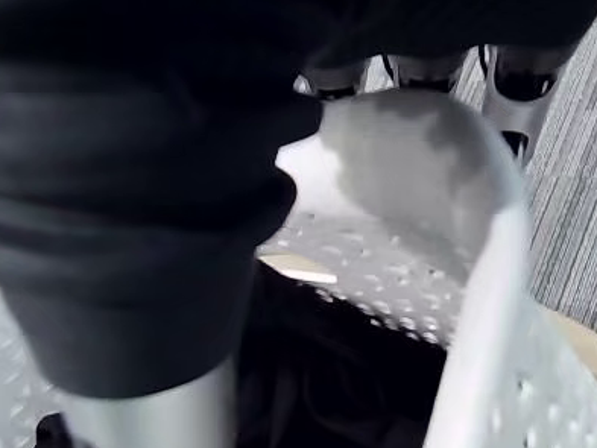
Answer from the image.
Query: I need the actual distance from pixel (47, 406) to pixel (363, 104), not the on-screen one. Give it in centimeters.
Result: approx 18 cm
Query: distance from camera to pixel (126, 208) in centimeters?
Result: The camera is 6 cm from pixel (126, 208).
Query: Tell me: pixel (47, 406) or pixel (79, 359), which is nearer the camera?
Result: Pixel (79, 359) is closer to the camera.
Query: Work out how far pixel (227, 418) is from the camera's viewpoint. Give it in centimeters.
Result: Estimated at 8 cm.
Query: How far into the scene is pixel (196, 400), counting from the camera in centimeters?
Result: 7 cm.
